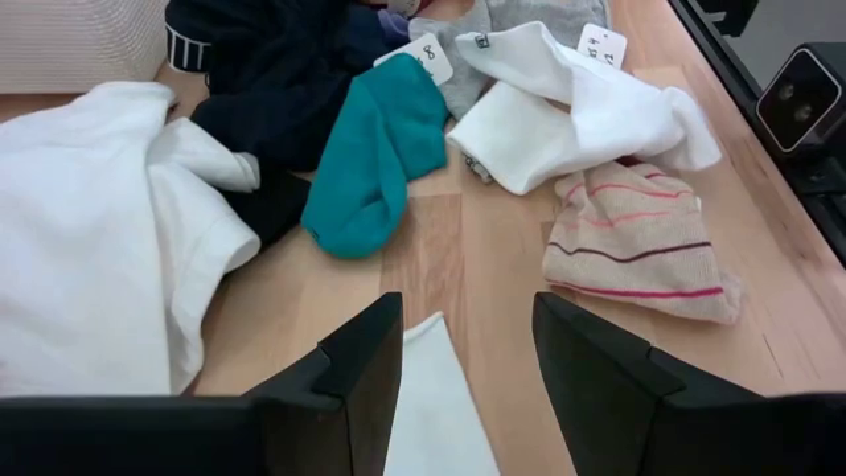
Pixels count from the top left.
1. Range to the small white cloth, in centimetres?
Roughly 19.1 cm.
2. Jaw opening for the teal sock @ x=370, y=158, in centimetres?
Something like 6.2 cm.
3. Of the large white garment and the teal sock @ x=370, y=158, which has the smaller depth?
That would be the large white garment.
